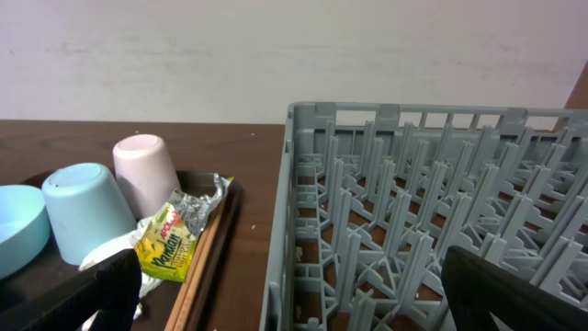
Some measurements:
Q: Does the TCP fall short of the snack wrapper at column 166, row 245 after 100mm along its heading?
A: yes
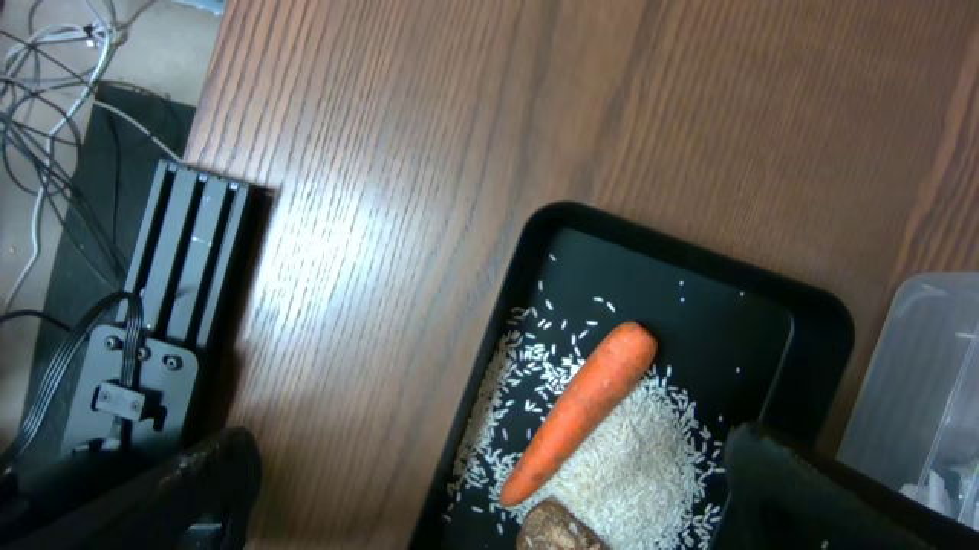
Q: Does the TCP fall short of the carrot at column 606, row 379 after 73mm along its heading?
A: yes
